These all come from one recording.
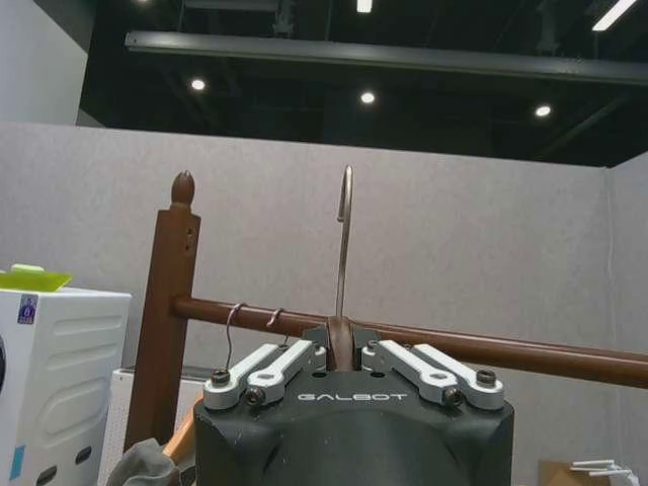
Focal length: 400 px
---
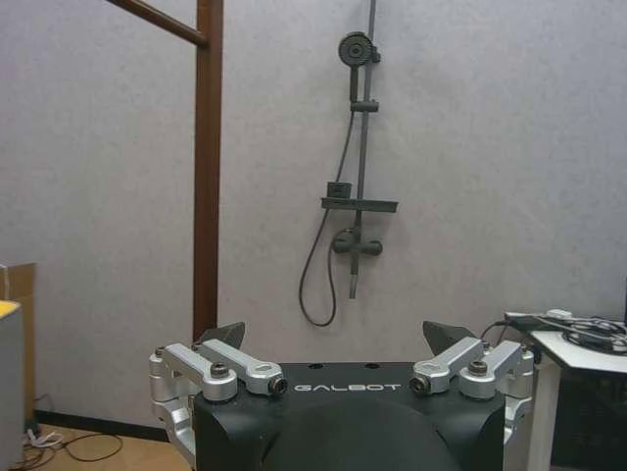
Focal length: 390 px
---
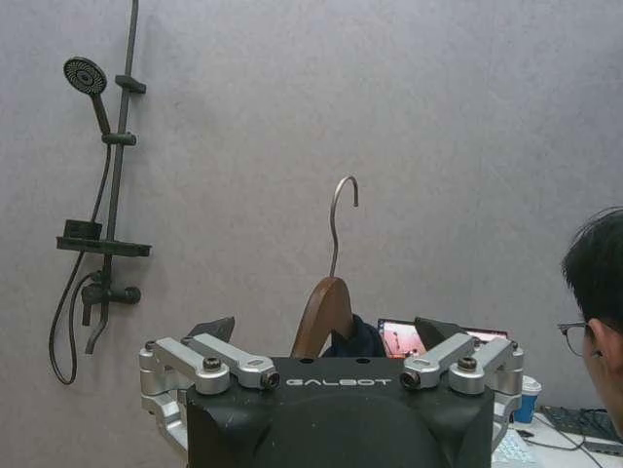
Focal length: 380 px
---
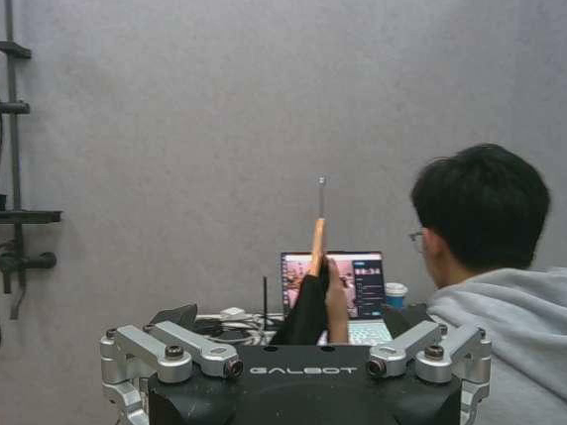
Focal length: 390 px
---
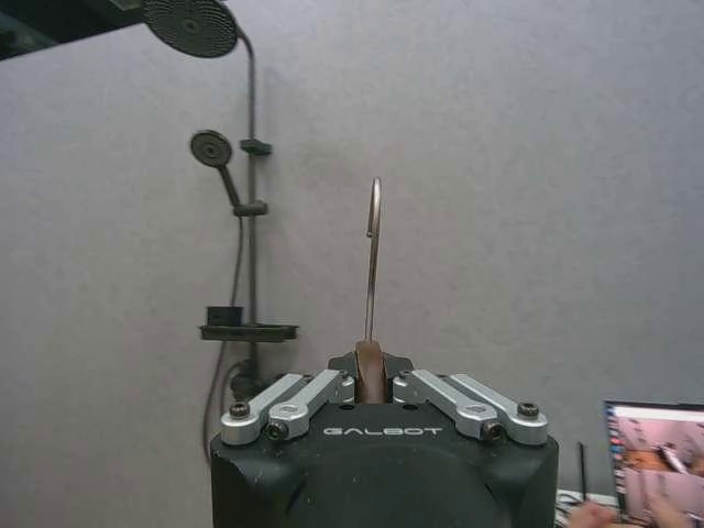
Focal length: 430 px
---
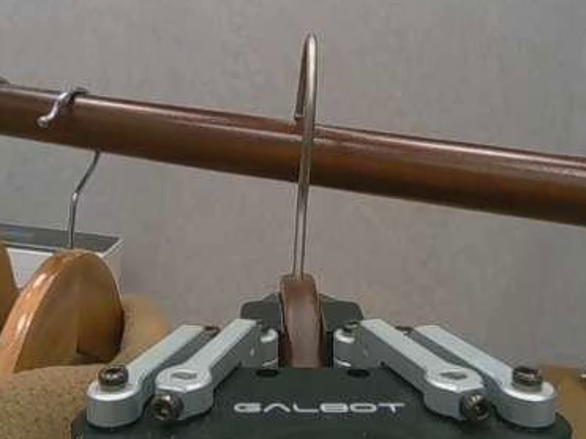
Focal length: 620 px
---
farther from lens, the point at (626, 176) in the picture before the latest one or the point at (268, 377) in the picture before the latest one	the point at (268, 377) in the picture before the latest one
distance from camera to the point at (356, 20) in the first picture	3.98 m
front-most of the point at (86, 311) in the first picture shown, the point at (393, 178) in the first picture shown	the point at (86, 311) in the first picture shown
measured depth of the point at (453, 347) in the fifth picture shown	1.15 m
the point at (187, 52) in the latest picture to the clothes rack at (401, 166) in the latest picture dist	1.64 m
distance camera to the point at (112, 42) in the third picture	1.35 m
